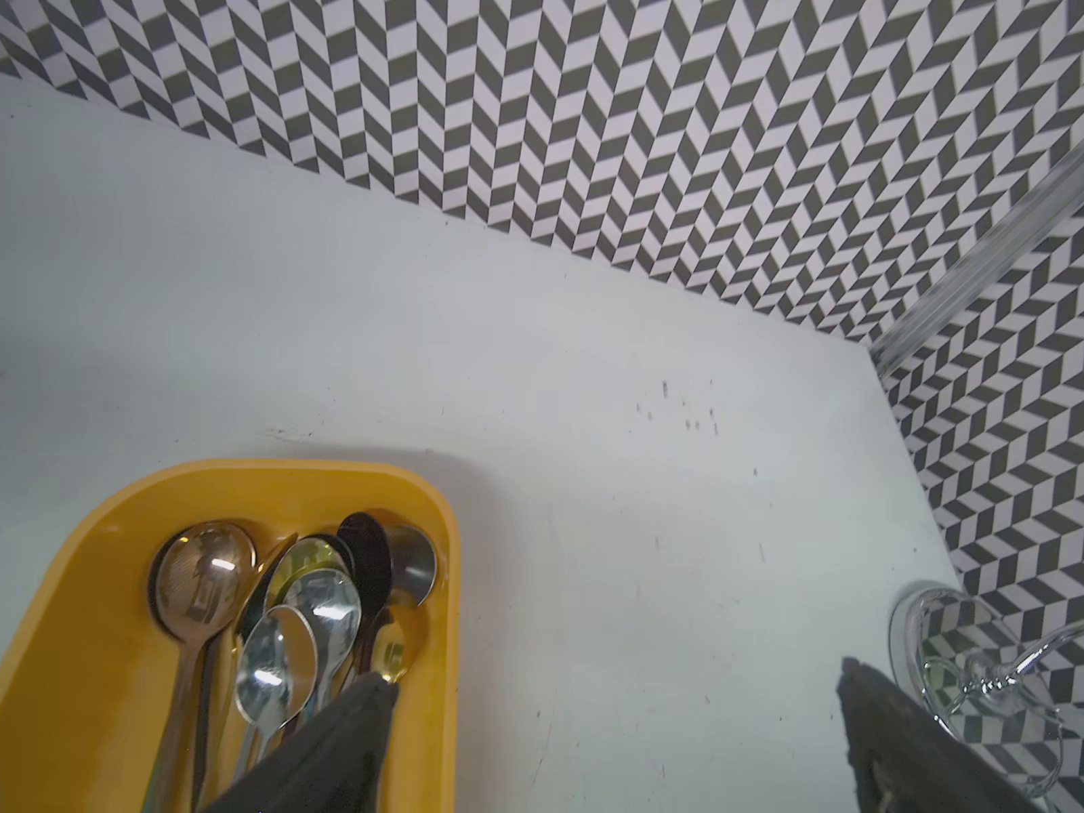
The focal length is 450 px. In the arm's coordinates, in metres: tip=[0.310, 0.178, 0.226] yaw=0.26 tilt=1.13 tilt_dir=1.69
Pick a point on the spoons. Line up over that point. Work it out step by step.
Spoons: at (207, 576)
Going straight down, the gripper lands at: (481, 747)
Gap right in the picture ≈ -0.160 m
Gap up in the picture ≈ 0.066 m
Picture right, in the arm's axes = (cos(yaw), sin(yaw)) = (cos(0.26), sin(0.26)) = (0.966, 0.257)
Picture up, in the arm's axes = (-sin(yaw), cos(yaw)) = (-0.257, 0.966)
Move = gap right × picture right + gap up × picture up = -0.160 × (0.966, 0.257) + 0.066 × (-0.257, 0.966) = (-0.172, 0.023) m
Target = tip + move = (0.310, 0.178) + (-0.172, 0.023) = (0.138, 0.201) m
Distance to move = √((-0.172)² + 0.023²) = 0.174 m
Already lined up (within 0.02 m)? 0.174 ≥ 0.02, so no
